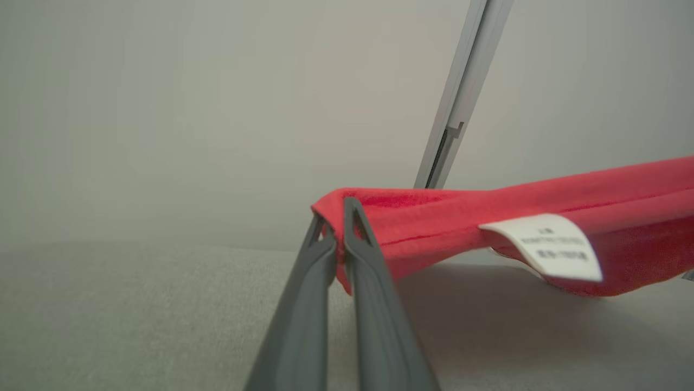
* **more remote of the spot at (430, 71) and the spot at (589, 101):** the spot at (589, 101)
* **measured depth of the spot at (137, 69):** 40.7 cm
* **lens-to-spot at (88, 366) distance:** 19.1 cm
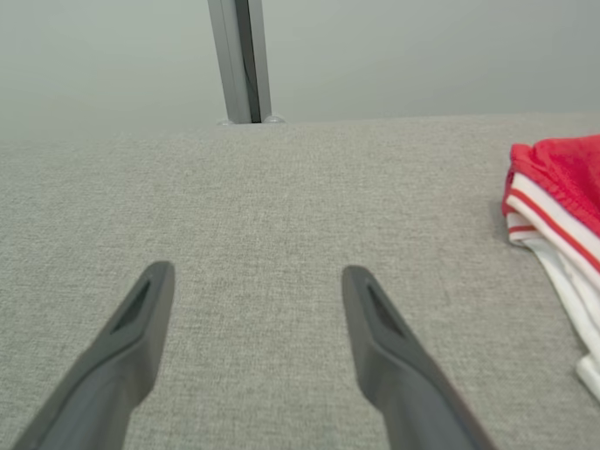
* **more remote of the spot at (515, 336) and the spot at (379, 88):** the spot at (379, 88)
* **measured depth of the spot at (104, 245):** 23.7 cm
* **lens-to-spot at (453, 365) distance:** 16.5 cm
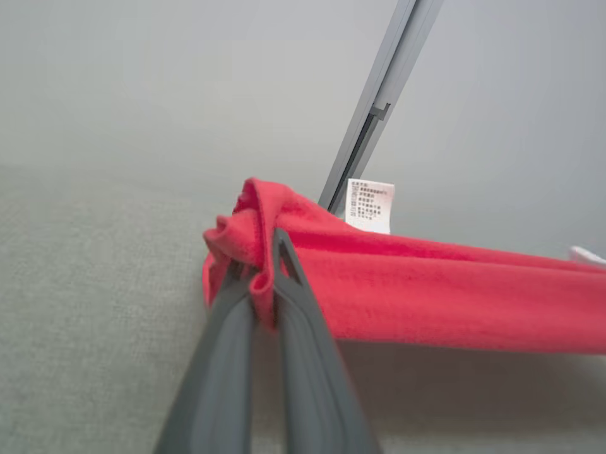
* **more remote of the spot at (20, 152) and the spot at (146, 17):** the spot at (20, 152)
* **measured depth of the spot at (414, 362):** 25.4 cm
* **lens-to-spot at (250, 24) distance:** 49.8 cm
